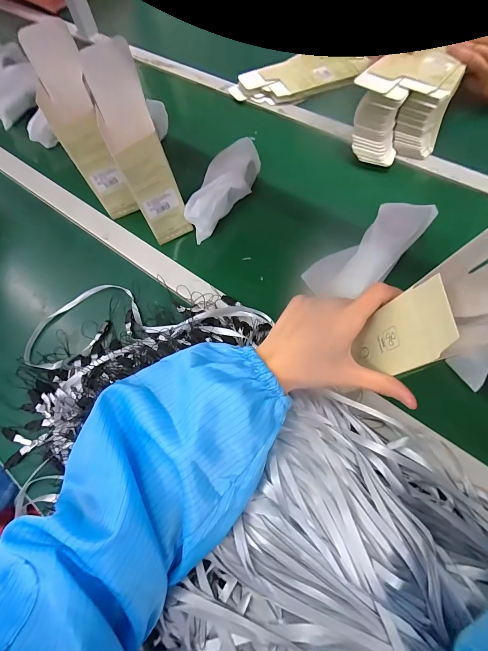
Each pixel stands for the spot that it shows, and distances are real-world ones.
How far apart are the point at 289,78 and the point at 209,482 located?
2.683 ft

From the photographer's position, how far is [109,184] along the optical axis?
51.0 centimetres

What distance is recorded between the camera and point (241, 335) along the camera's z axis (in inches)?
16.01

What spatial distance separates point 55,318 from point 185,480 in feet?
1.151

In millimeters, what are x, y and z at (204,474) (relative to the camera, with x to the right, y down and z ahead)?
(-31, 116, 243)

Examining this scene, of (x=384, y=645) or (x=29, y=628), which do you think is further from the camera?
(x=384, y=645)

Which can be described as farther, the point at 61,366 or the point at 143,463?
the point at 61,366

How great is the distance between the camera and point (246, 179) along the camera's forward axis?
0.531 m

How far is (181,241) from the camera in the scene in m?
0.539

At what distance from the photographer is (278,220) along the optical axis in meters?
0.583

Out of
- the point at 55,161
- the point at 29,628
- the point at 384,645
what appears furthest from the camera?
the point at 55,161

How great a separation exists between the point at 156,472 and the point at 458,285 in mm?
304

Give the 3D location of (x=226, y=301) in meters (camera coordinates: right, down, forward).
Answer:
(-0.025, -0.034, 0.446)

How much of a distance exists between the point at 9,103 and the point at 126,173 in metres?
0.656

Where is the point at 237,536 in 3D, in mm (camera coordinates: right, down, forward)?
(-6, 191, 284)

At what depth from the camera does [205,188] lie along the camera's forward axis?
0.498 metres

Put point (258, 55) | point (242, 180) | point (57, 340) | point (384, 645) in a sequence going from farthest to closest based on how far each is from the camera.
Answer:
point (258, 55) > point (242, 180) > point (57, 340) > point (384, 645)

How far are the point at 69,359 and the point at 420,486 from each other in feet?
1.458

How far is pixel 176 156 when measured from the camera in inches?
25.36

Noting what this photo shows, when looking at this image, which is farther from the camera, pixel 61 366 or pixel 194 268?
pixel 194 268

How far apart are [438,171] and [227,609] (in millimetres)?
694

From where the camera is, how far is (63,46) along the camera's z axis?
0.404 meters

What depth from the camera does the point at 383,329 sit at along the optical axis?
0.905 feet
